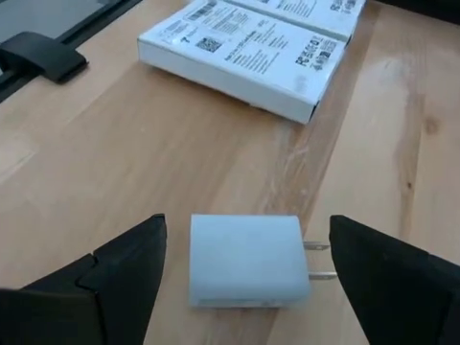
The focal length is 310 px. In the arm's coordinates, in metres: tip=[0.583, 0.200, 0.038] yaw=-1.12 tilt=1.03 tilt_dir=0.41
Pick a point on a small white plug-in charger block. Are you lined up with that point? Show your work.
Small white plug-in charger block: at (250, 259)
Going straight down, the gripper lands at: (241, 242)
Offset right in the picture ~ 0.004 m
Offset up in the picture ~ -0.006 m
Picture right, in the arm's axes = (cos(yaw), sin(yaw)) = (cos(-1.12), sin(-1.12)) = (0.436, -0.900)
Picture up, in the arm's axes = (-sin(yaw), cos(yaw)) = (0.900, 0.436)
Move = offset right * picture right + offset up * picture up = 0.004 * (0.436, -0.900) + (-0.006) * (0.900, 0.436) = (-0.004, -0.006) m
Goal = tip + move = (0.583, 0.200) + (-0.004, -0.006) = (0.579, 0.194) m
Length of the move = sqrt((-0.004)**2 + (-0.006)**2) = 0.007 m
Lined up (within 0.02 m)? 0.007 < 0.02, so yes
